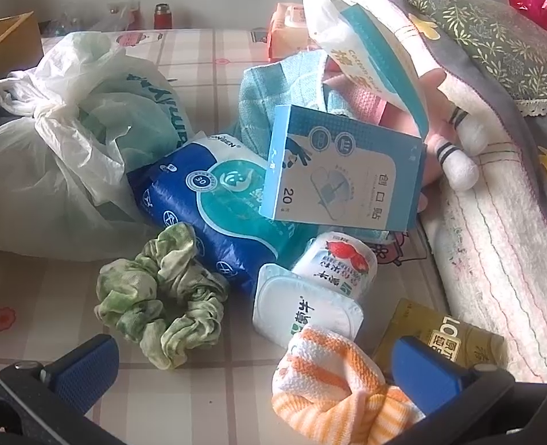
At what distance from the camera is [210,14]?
185.9 centimetres

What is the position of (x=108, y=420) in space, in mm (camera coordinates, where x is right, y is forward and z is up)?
(-96, 220, -115)

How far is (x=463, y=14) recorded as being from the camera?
0.535 meters

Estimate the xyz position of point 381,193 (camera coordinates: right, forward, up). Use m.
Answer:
(0.075, 0.293, 0.020)

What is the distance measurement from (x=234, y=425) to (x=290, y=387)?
0.053m

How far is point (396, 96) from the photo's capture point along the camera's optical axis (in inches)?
11.05

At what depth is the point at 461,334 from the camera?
0.779ft

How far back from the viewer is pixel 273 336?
26.1 cm

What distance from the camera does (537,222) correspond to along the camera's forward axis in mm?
297

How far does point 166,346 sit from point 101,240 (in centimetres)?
11.0

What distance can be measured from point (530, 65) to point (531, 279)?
0.388 meters

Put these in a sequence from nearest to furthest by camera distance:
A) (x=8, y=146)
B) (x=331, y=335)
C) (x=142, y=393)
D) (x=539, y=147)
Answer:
(x=331, y=335) → (x=142, y=393) → (x=8, y=146) → (x=539, y=147)

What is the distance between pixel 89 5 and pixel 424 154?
2005 mm

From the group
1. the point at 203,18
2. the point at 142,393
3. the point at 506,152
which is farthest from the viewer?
the point at 203,18

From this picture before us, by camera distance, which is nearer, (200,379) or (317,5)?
(200,379)

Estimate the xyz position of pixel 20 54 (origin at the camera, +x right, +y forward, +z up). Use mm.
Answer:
(-274, 387, 187)

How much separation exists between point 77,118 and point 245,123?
6.00 inches

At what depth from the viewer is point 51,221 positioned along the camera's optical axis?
284 mm

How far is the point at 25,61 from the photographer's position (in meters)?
0.402

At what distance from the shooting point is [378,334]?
270 millimetres

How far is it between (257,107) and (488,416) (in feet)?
1.149

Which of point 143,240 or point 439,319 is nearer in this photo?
point 439,319

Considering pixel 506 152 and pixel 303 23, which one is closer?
pixel 506 152
